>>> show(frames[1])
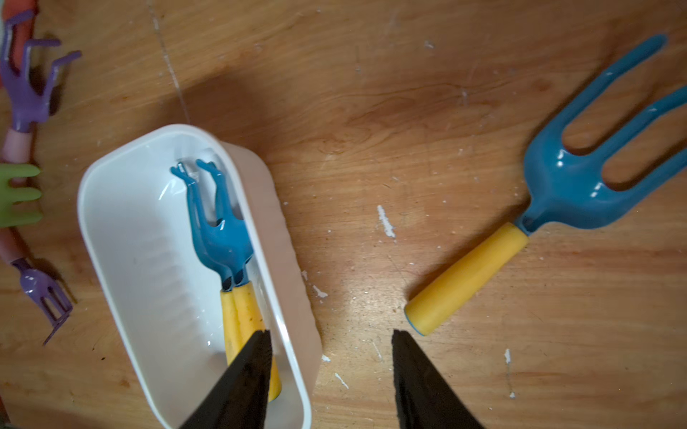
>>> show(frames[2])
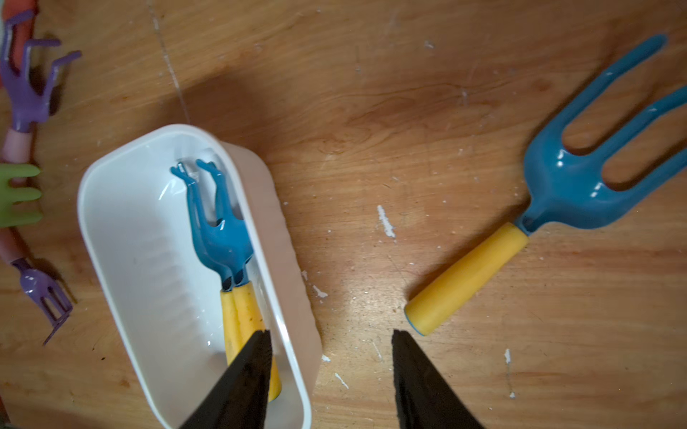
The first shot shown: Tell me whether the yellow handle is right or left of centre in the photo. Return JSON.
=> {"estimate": "right"}
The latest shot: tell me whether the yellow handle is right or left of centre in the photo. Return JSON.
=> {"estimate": "right"}
